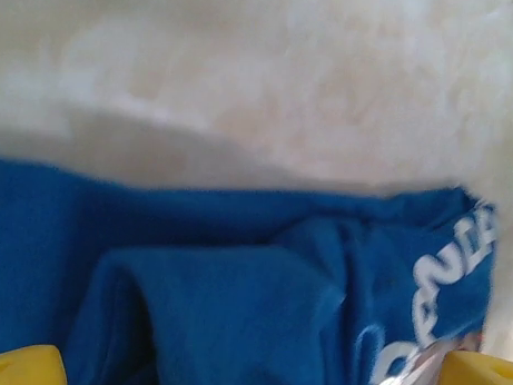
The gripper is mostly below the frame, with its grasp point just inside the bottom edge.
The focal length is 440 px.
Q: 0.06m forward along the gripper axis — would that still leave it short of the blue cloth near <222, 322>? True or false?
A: false
